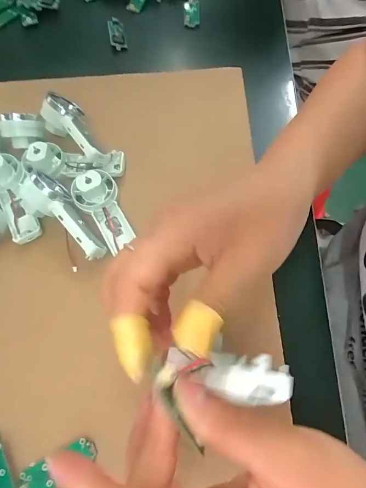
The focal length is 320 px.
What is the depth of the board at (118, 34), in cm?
40.0
